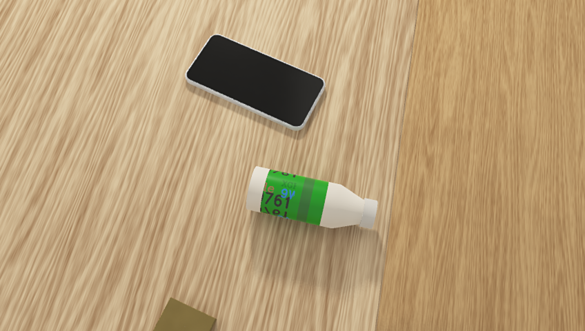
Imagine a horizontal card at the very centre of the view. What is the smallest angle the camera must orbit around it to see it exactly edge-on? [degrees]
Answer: 67
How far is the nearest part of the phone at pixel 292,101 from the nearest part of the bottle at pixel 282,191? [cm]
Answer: 6.5
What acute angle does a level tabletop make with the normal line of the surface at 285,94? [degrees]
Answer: 90
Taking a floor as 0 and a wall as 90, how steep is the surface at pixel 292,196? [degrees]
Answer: 19
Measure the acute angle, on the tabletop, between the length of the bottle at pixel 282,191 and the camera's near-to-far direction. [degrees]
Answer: 80
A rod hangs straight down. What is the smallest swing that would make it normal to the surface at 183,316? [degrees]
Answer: 0
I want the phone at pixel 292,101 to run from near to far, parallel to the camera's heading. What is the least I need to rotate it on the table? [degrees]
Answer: 66
